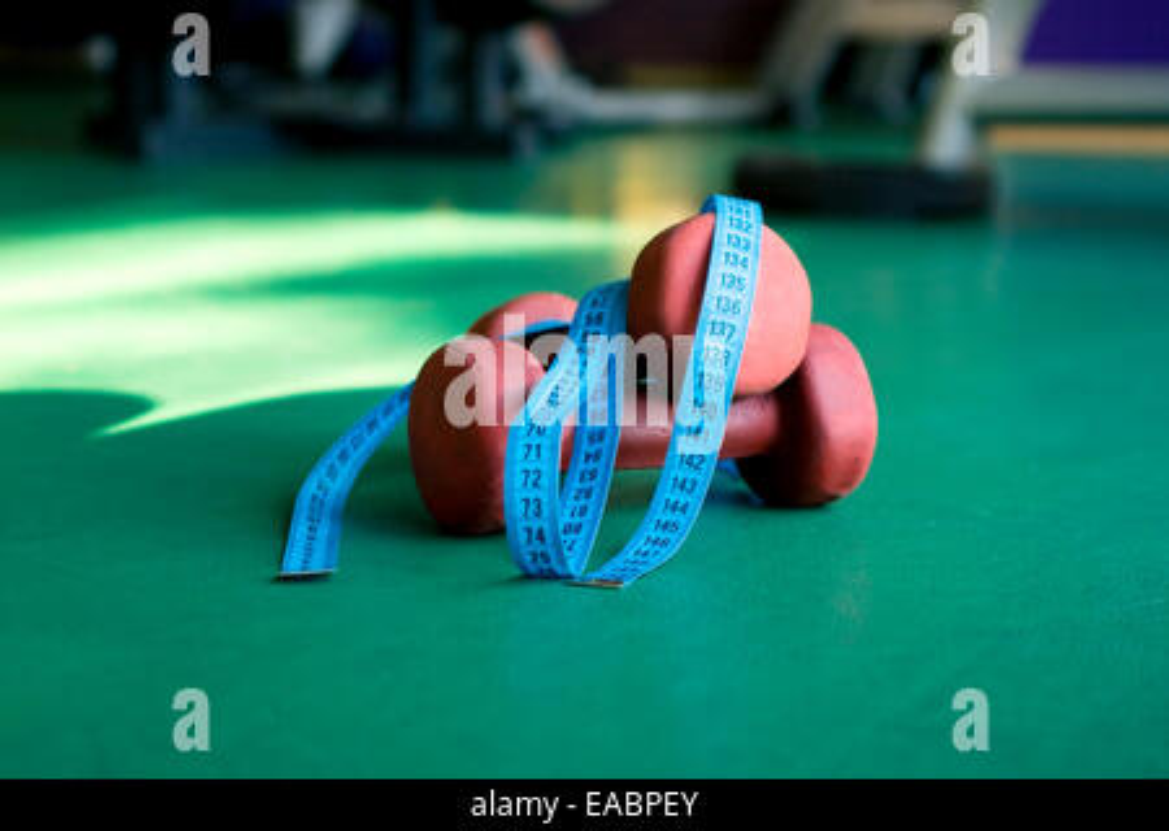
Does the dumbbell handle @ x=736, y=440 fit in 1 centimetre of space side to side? No
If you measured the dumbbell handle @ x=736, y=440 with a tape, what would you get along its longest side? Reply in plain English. Maybe 8.6 centimetres.
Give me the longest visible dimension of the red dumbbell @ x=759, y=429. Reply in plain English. Roughly 18.0 centimetres at its longest.
